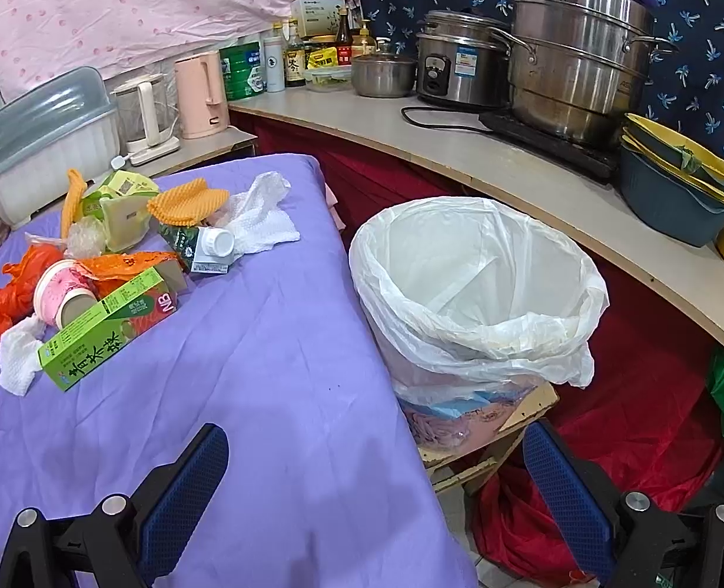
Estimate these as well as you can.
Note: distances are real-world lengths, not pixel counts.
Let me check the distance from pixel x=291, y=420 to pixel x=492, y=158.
approx. 50.9 cm
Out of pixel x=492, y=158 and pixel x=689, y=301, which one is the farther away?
pixel x=492, y=158
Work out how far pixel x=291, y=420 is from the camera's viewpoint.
approx. 25.1 cm
